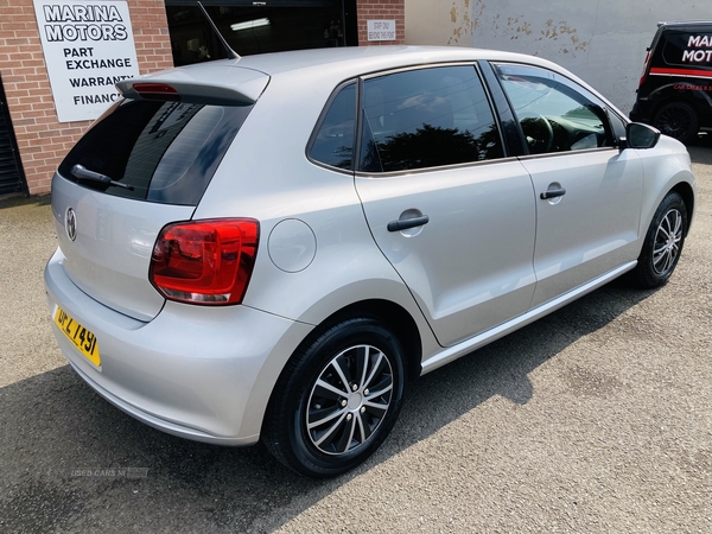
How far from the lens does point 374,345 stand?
2.46 m

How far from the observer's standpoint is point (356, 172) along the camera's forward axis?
2359 mm

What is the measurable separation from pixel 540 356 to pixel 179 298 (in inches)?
88.6

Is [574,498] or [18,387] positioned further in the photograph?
[18,387]

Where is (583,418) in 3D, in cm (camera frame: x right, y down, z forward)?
(111, 74, 285)

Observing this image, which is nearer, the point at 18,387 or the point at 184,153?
the point at 184,153

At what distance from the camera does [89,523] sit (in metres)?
2.26

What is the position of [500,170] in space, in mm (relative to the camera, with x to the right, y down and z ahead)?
(711, -477, 2863)

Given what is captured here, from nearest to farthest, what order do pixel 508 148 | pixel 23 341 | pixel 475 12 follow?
pixel 508 148 → pixel 23 341 → pixel 475 12

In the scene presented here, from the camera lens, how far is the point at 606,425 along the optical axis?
2.79m

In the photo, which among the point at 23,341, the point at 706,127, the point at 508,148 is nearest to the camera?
the point at 508,148

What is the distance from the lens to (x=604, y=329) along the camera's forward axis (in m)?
3.76

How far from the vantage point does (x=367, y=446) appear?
101 inches

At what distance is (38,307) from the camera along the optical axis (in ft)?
13.7

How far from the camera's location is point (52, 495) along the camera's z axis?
2.40 meters

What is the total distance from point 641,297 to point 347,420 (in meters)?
2.80

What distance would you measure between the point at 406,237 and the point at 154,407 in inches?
46.7

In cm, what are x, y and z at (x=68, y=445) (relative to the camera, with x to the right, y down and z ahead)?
(-134, 83, 270)

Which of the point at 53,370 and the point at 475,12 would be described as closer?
the point at 53,370

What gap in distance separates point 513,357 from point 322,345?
163cm

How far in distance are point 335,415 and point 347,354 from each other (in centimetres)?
26

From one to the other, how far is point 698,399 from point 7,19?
24.9 feet

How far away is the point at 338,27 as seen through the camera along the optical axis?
9.92 metres
